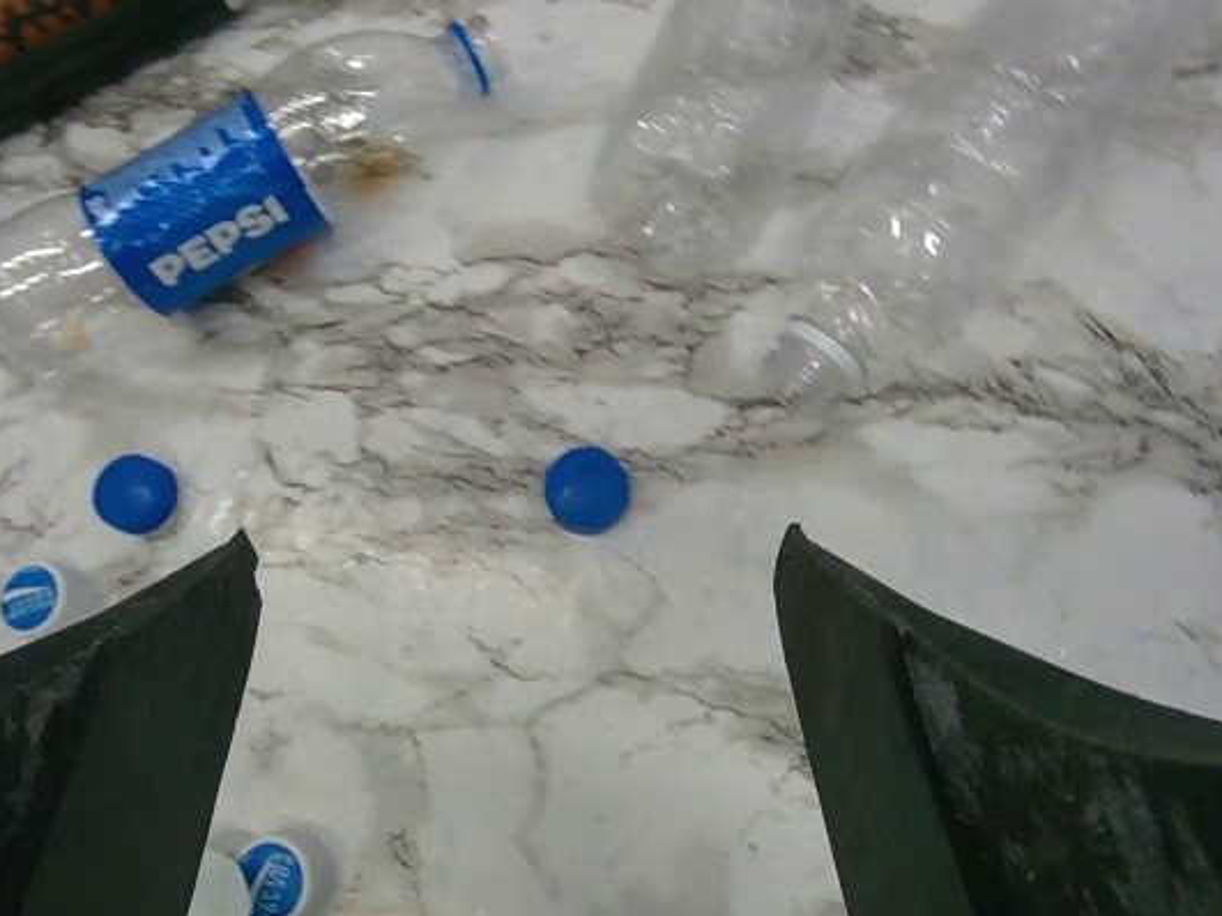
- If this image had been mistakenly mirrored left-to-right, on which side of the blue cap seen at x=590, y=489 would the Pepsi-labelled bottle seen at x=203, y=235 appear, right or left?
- right
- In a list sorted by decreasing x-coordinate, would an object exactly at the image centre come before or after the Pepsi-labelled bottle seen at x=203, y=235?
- before
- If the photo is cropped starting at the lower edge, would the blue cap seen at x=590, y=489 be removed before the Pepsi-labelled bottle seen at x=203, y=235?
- yes
